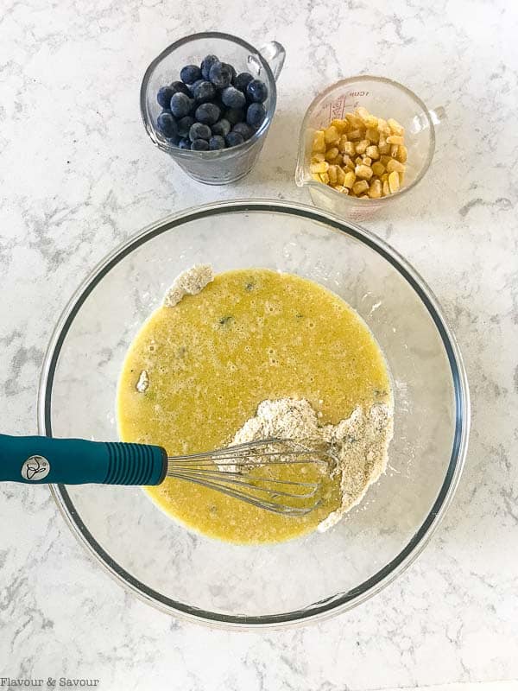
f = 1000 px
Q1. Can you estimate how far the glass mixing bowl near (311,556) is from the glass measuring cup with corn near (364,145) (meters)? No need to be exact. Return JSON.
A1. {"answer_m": 0.26}

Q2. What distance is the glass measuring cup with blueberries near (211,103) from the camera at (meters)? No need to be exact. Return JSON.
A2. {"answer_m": 0.61}

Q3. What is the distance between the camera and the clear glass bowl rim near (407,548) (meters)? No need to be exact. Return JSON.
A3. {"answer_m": 0.63}

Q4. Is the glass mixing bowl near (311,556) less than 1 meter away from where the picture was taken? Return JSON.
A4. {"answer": true}

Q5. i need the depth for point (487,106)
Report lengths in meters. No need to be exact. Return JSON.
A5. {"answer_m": 0.67}

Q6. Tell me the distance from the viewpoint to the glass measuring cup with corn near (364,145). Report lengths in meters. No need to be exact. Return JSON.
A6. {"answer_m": 0.64}

